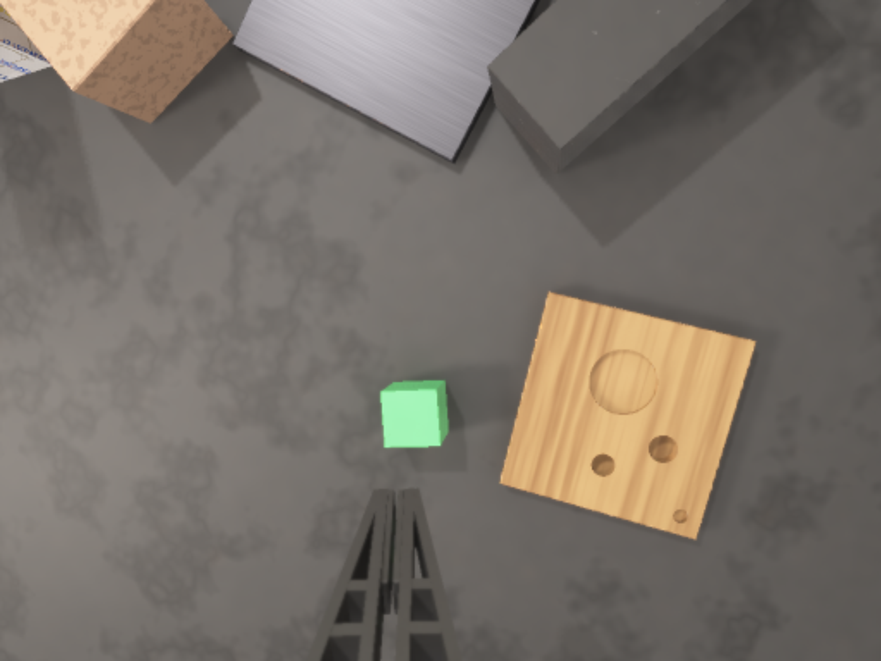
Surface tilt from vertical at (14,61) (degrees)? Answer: 0
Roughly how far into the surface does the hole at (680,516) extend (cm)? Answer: 0.3
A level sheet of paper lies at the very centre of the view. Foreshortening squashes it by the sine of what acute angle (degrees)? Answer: 80
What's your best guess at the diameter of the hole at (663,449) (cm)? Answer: 1.2
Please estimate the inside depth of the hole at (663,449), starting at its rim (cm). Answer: 0.7
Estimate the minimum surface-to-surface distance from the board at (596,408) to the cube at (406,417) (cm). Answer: 3.0
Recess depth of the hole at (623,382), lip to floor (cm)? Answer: 0.3
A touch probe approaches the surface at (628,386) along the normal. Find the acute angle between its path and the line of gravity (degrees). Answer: 0
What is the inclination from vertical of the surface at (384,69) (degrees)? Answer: 90
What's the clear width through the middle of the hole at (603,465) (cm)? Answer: 1.0
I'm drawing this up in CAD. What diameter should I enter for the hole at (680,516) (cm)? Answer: 0.6
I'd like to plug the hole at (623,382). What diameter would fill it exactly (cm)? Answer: 2.9
